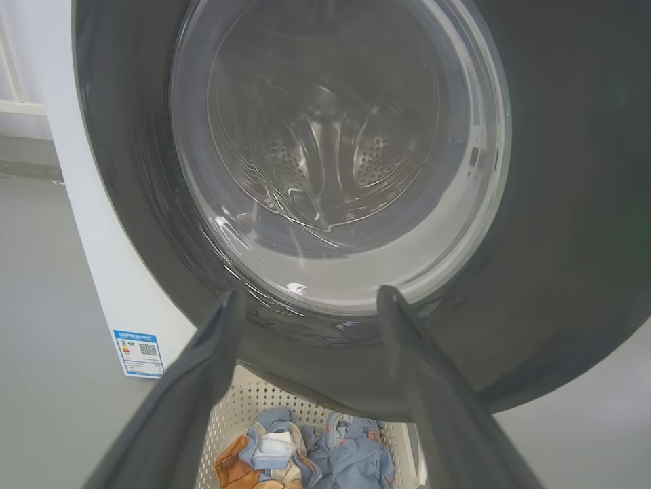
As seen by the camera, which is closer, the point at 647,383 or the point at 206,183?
the point at 206,183

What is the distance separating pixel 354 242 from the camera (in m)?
0.448

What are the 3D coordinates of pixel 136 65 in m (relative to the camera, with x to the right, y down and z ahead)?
(-0.171, -0.162, 0.295)

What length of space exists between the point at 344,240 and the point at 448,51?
0.788 feet

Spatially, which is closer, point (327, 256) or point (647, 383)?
point (327, 256)

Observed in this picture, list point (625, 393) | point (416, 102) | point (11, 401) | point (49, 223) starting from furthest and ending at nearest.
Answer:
point (49, 223), point (625, 393), point (11, 401), point (416, 102)

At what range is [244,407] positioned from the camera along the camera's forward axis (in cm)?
53.2

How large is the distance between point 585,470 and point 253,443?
1.786 feet

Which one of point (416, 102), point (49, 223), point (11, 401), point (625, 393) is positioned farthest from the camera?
point (49, 223)

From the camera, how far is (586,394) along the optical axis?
681 millimetres

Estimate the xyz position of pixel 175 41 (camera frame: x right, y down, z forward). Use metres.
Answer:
(-0.138, -0.187, 0.301)

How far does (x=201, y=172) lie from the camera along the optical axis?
1.252 ft

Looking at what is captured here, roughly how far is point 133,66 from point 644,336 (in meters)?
1.195

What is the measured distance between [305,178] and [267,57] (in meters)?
0.140

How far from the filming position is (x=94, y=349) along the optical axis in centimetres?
62.6

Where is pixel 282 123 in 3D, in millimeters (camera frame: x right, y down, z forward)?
(-49, -137, 382)

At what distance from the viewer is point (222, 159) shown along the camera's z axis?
38.7 centimetres

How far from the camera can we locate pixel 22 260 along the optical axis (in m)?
0.793

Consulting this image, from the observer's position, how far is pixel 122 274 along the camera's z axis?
454mm

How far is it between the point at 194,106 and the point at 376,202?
23.4cm

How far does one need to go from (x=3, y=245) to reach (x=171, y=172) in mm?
809

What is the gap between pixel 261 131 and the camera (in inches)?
15.09

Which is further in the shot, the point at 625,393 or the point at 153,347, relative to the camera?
the point at 625,393
